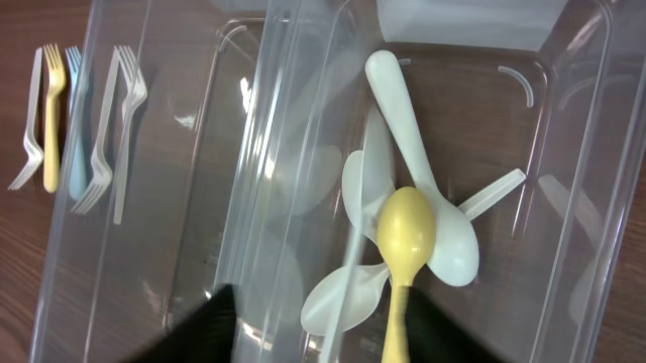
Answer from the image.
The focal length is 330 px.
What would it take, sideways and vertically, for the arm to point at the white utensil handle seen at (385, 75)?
Roughly 4 centimeters to the right and 4 centimeters up.

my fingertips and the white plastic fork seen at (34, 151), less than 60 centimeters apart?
yes

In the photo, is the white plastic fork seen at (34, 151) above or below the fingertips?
The white plastic fork seen at (34, 151) appears above the fingertips in the photo.

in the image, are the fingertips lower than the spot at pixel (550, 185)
Yes.

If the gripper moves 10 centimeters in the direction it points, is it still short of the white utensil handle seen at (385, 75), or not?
yes

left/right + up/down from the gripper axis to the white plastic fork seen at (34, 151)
To line the gripper up with the white plastic fork seen at (34, 151) in its own frame, it should move 32 centimeters to the left and 5 centimeters down.

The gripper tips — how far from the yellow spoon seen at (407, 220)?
Close to 10 centimeters.

